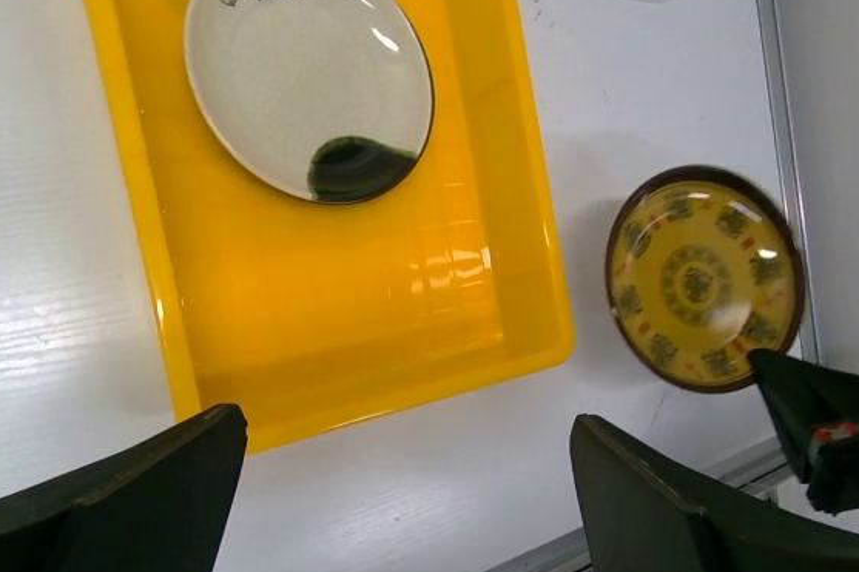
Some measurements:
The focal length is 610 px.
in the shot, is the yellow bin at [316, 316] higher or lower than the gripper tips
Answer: higher
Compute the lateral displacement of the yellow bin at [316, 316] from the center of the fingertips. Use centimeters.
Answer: 6.4 to the left
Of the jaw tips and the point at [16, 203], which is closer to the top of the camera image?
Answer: the point at [16, 203]
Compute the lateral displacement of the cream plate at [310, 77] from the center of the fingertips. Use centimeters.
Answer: 6.7 to the left
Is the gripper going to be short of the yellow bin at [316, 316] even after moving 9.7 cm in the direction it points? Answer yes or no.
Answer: yes
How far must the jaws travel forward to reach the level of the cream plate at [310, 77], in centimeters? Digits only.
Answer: 27.4
